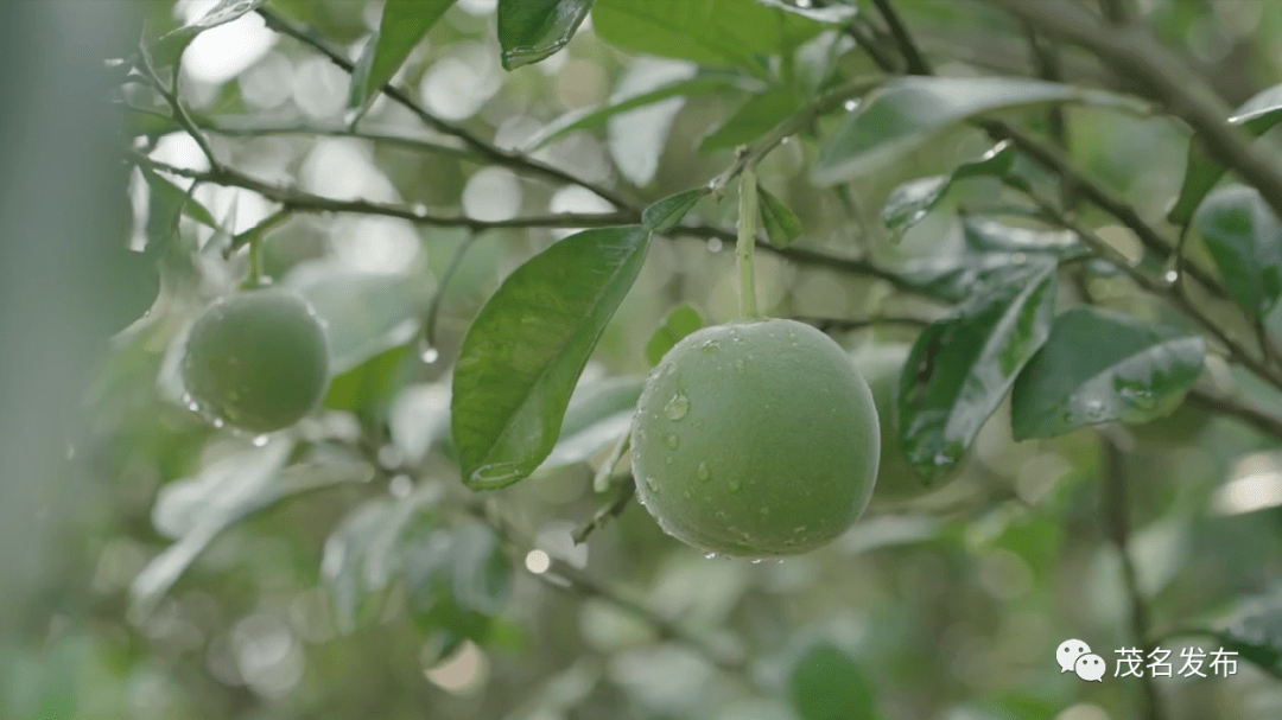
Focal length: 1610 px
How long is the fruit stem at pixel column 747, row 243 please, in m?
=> It comes to about 0.036 meters.
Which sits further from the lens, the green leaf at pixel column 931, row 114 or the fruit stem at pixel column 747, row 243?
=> the fruit stem
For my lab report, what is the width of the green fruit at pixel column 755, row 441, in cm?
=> It's about 5.2 centimeters across.
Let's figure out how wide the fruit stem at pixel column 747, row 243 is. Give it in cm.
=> About 0.5 centimeters, judging by the image.
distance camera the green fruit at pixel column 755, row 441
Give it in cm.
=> 35.0 centimeters, roughly.
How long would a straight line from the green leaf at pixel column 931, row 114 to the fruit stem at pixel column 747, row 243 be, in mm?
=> About 80 millimeters apart.
